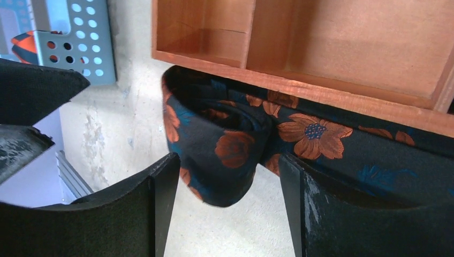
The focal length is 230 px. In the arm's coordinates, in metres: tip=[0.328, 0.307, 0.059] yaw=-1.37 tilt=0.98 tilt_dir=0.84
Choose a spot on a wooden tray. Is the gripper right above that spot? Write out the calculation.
Wooden tray: at (355, 54)
Spot straight below the gripper: (229, 156)
Gap right in the picture ≈ 0.059 m
Gap up in the picture ≈ 0.061 m
Picture right, in the arm's axes = (cos(yaw), sin(yaw)) = (cos(-1.37), sin(-1.37)) = (0.199, -0.980)
Picture up, in the arm's axes = (-sin(yaw), cos(yaw)) = (0.980, 0.199)
Move = gap right × picture right + gap up × picture up = 0.059 × (0.199, -0.980) + 0.061 × (0.980, 0.199) = (0.072, -0.046) m
Target = tip + move = (0.328, 0.307) + (0.072, -0.046) = (0.400, 0.261) m
Length of the move = √(0.072² + (-0.046)²) = 0.085 m
Lined up (within 0.02 m)? 0.085 ≥ 0.02, so no
